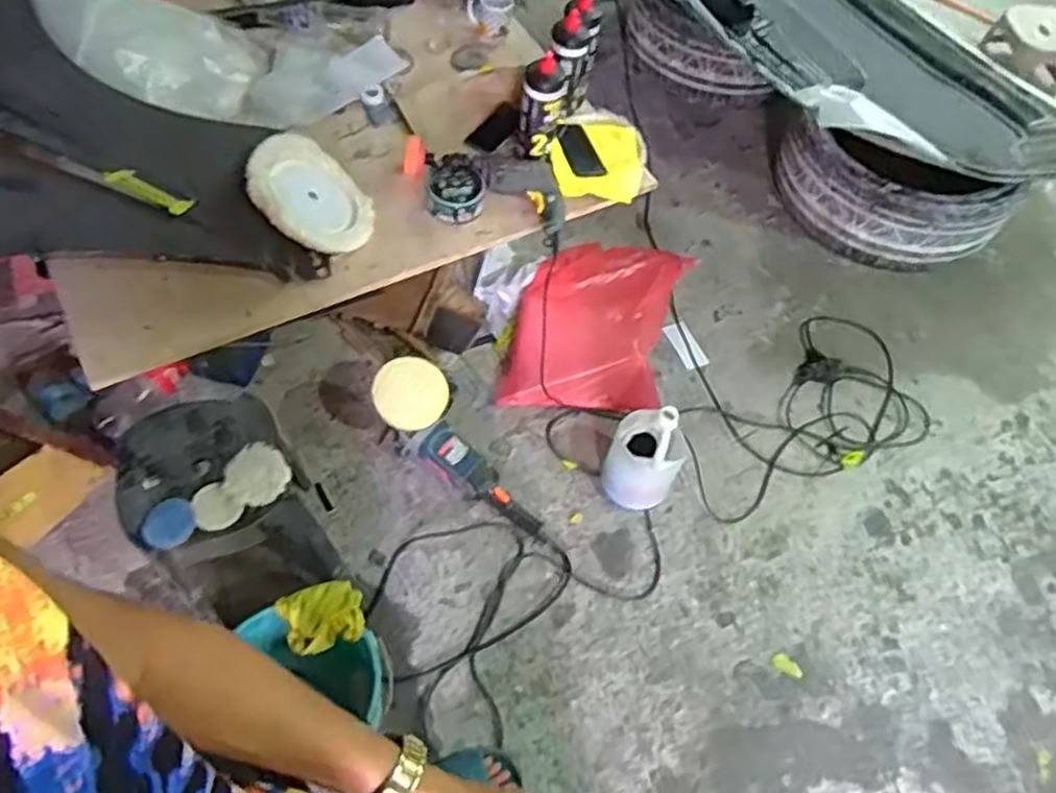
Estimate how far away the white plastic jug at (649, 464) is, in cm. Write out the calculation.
Opposite edges: (643, 409), (643, 510)
True span ≈ 20.8 cm
Apparent span = 510 - 409 = 101 px
Focal length ≈ 750 px
Distance = focal length × true span / apparent span = 750 × 20.8 / 101 = 154.5 cm
